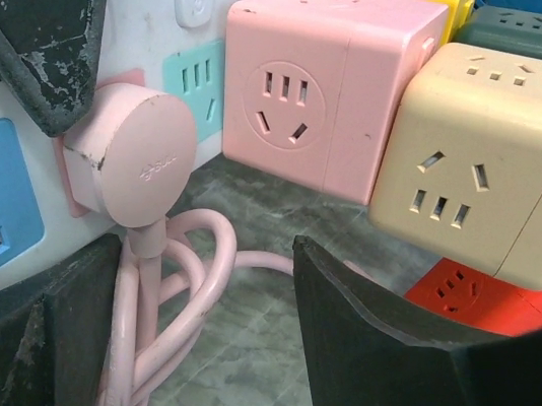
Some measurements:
How far forward is the pink cube socket located at (323, 99), measured from the fingertips along where the gripper points?
0.029 meters
Looking at this frame, how far are the fingertips from the beige cube socket located at (495, 171)?
0.089 meters
Quick one: lateral offset from the jaws to the pink plug located at (130, 165)?
Left 0.016 meters
gripper has to go left to reach the pink cube socket located at (323, 99)? (Y/N)
N
